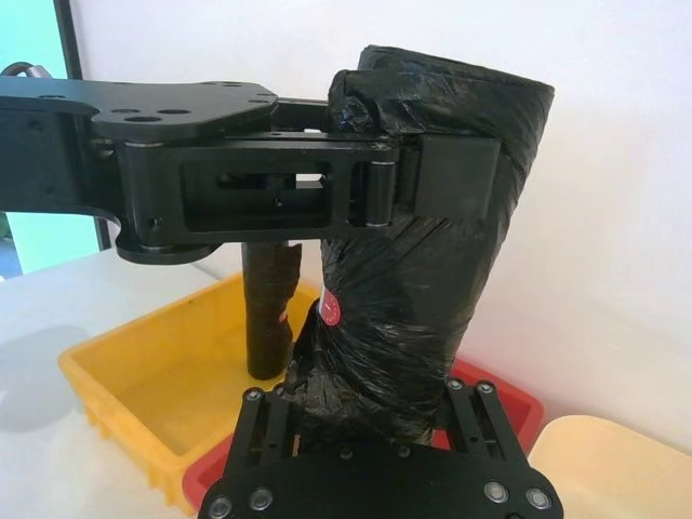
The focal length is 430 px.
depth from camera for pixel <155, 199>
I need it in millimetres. 78
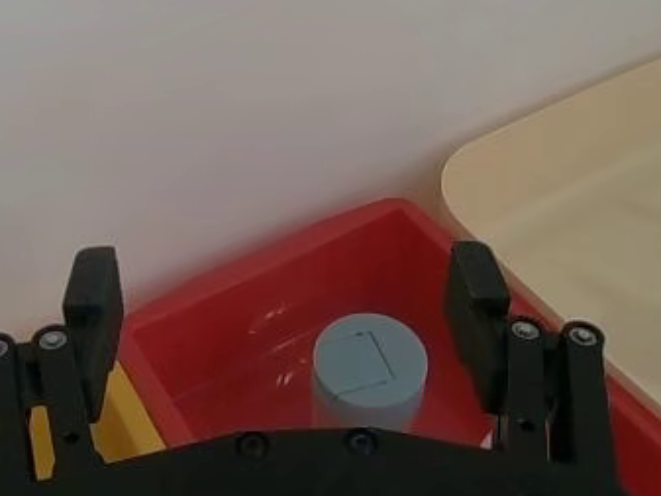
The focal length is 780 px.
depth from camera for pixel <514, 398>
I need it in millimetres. 145
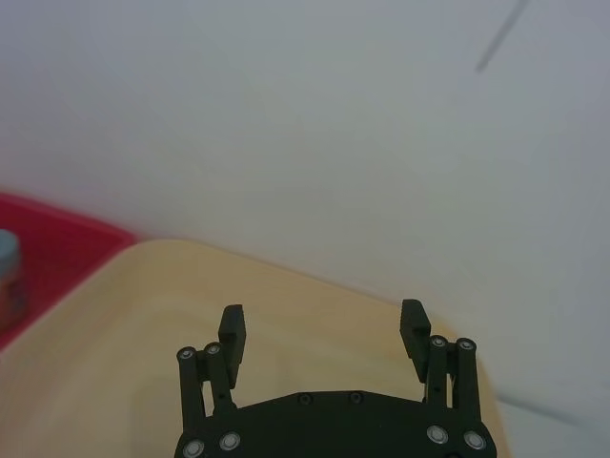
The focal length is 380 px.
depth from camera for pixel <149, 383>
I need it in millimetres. 300
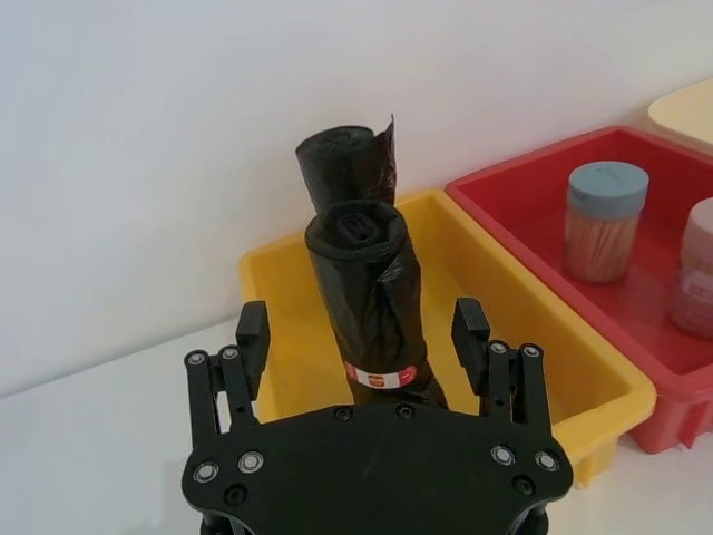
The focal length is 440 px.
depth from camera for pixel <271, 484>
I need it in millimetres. 99
